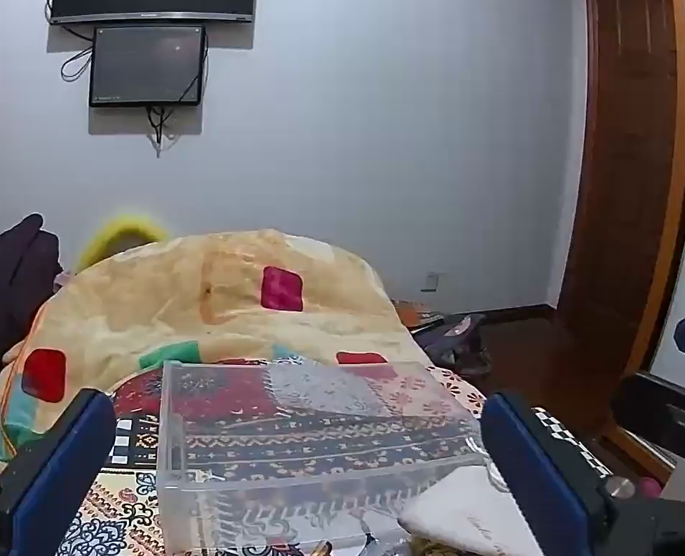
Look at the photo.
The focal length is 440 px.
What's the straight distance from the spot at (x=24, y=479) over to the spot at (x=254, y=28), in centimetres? 167 centimeters
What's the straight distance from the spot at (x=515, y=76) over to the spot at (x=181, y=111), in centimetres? 154 centimeters
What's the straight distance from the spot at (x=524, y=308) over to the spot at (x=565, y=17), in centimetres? 166 centimeters
